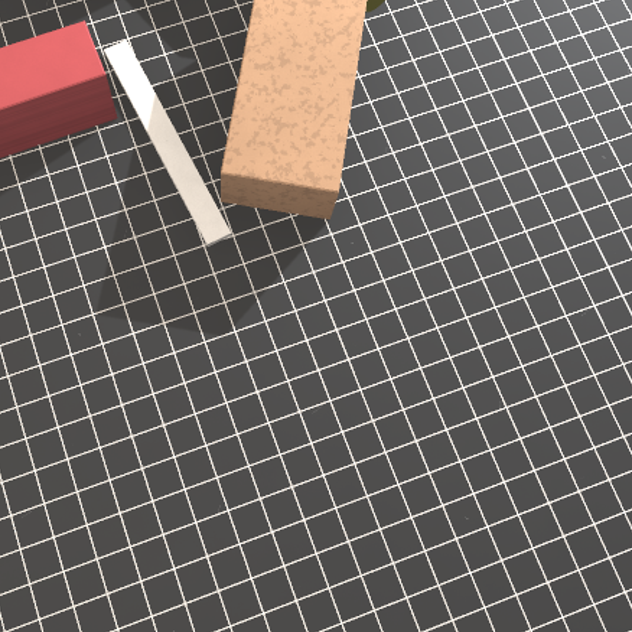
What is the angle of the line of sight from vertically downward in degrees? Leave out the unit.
16
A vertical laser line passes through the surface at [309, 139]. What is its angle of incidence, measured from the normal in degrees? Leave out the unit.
0
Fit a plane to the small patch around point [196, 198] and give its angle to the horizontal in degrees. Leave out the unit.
0
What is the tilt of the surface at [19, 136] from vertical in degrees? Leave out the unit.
0
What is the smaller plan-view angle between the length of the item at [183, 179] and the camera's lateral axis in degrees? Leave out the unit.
61
